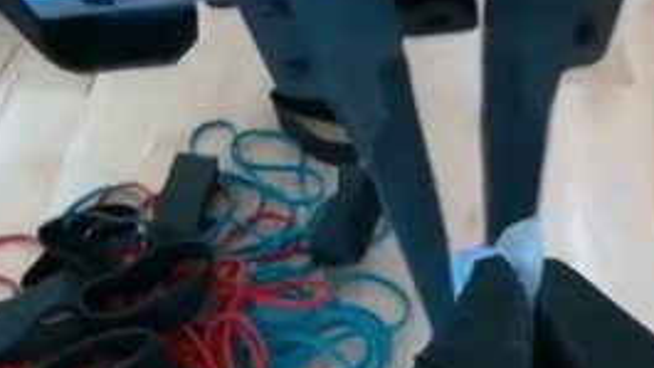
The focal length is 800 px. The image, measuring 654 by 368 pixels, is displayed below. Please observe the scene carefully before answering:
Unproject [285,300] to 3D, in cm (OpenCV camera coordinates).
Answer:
(-1.6, 5.0, 35.3)

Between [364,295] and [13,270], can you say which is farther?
[13,270]

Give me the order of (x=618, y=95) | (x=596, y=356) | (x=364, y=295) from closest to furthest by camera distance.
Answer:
(x=596, y=356), (x=364, y=295), (x=618, y=95)

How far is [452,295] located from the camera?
14.1 centimetres

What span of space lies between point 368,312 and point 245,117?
0.459ft

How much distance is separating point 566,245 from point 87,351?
0.22 meters

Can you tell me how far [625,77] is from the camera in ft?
1.44

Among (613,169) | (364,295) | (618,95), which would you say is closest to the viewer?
(364,295)

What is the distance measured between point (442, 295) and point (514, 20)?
52 millimetres

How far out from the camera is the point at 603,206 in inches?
15.38

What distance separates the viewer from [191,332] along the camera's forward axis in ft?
1.15

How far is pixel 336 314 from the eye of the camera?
0.36 m

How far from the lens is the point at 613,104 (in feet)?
1.41

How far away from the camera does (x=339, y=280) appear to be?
0.38 metres

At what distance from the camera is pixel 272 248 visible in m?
0.38

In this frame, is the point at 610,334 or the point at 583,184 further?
the point at 583,184

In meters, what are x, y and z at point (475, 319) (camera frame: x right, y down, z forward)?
(0.016, 0.014, 0.082)

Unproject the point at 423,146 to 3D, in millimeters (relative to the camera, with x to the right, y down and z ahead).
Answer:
(18, -7, 144)

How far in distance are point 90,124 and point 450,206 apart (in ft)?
0.66

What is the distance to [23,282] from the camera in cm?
37.4

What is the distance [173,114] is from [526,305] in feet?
1.26

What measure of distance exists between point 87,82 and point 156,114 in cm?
4.9
